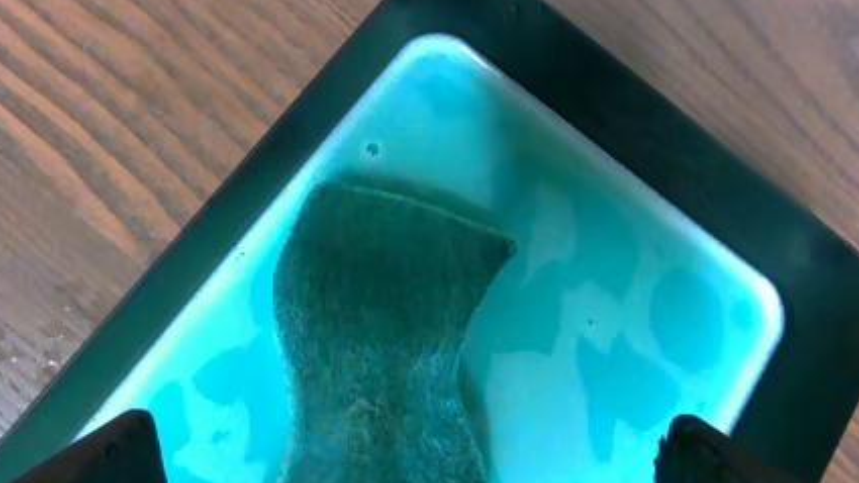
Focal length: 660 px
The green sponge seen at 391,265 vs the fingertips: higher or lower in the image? Higher.
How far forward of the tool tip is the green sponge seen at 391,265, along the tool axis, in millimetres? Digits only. 90
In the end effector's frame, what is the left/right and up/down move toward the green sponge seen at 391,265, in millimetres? left: 5, down: 22
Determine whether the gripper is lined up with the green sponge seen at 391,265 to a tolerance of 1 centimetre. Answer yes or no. No.
